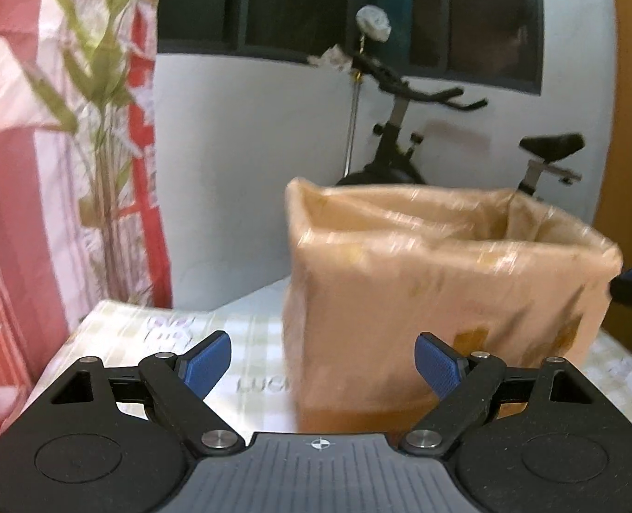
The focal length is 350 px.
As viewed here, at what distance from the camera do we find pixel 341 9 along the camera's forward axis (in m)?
1.528

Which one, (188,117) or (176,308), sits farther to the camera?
(176,308)

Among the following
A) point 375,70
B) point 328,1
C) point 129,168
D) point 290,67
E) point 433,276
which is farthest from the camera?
point 328,1

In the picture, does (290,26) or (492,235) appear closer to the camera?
(492,235)

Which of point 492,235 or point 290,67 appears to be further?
point 290,67

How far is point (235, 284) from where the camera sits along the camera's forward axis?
1423mm

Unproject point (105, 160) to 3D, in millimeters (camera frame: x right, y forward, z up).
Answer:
(-380, 524, 173)

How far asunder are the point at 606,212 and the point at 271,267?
1.319m

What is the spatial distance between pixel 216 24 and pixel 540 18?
134.7 centimetres

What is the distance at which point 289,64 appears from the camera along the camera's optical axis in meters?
1.291

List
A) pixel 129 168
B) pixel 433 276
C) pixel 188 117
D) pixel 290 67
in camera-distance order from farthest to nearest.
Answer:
pixel 290 67, pixel 188 117, pixel 129 168, pixel 433 276

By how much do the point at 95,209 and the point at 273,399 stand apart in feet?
1.454

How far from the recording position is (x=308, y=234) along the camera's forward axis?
8.10 inches

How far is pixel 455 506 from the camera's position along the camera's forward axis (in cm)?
4.1

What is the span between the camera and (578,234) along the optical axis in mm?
283

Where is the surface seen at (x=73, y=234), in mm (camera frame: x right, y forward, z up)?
(-390, 459, 35)

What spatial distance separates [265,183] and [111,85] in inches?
35.70

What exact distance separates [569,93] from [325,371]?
143.4cm

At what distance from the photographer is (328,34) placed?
1.526 meters

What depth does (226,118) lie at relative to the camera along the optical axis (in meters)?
1.150

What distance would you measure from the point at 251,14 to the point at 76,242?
124.8cm

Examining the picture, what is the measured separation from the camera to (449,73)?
4.623 feet

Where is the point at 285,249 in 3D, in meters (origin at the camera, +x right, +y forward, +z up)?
(-0.141, 1.594, 0.032)
